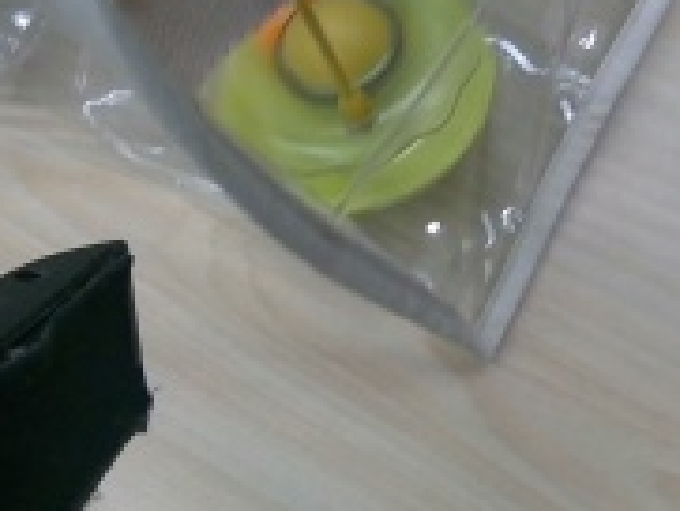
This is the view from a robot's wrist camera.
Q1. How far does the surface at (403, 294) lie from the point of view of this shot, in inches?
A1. 8.5 inches

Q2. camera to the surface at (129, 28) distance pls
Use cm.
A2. 12.3 centimetres

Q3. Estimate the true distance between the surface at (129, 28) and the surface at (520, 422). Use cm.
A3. 18.8 centimetres

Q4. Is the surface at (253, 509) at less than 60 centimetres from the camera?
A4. yes

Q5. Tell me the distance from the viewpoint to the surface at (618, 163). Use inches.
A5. 10.7 inches

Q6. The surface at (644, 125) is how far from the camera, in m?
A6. 0.272 metres

